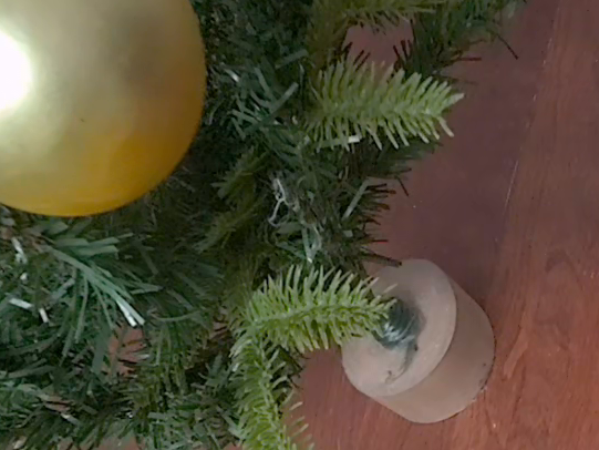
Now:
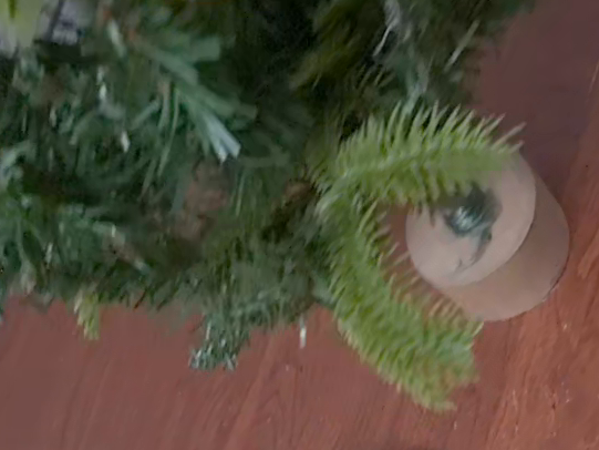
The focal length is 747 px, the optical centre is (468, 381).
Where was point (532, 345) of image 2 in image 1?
[464, 445]
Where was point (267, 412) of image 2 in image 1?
out of view
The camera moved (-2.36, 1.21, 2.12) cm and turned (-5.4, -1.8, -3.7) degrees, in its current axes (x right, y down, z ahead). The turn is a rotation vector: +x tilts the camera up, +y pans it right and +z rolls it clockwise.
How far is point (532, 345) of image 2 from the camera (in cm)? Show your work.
Match in image 1: (464, 445)
Lens distortion: small
Corrected for the turn = (464, 445) rotated by (5.4, 1.8, 3.7) degrees = (486, 375)
Parallax in x = 486 − 532 = -46 px
Pixels from centre = 486 − 468 = 18 px
Depth = (focal length × move right − pixels from centre × move ahead) ÷ parallax = (747 × (-2.36) − 18 × 2.12) ÷ (-46) = (-1762.92 − 38.16) ÷ (-46) = -1801.08 ÷ (-46) = 39.2 cm
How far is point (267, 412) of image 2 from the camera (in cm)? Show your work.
Match in image 1: out of view, so can't triangulate
Depth by eye ≈ 48.1 cm
